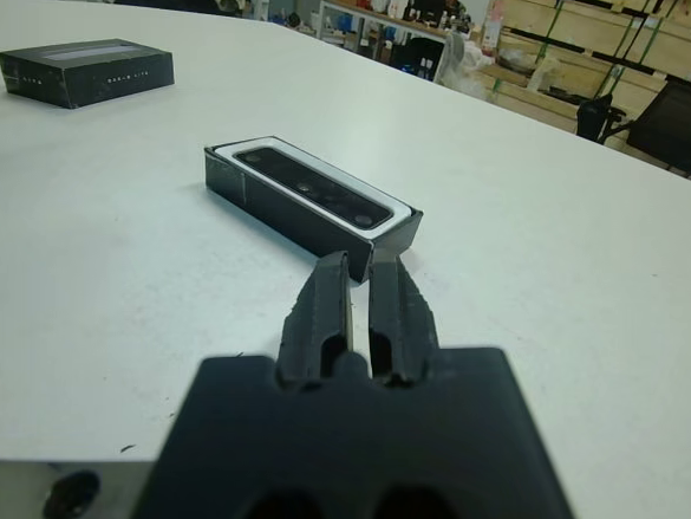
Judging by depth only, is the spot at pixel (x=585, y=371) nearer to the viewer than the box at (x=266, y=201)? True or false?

true

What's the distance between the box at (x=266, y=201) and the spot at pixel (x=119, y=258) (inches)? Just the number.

2.5

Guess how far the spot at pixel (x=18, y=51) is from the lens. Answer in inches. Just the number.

9.4

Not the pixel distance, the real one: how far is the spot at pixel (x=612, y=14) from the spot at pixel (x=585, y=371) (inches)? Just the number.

135.6

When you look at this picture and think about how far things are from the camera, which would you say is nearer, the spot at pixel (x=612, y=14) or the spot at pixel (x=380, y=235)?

spot at pixel (x=380, y=235)

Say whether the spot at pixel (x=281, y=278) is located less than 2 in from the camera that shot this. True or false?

false

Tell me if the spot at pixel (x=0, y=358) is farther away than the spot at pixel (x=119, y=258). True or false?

false

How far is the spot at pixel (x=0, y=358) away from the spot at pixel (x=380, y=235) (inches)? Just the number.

5.0

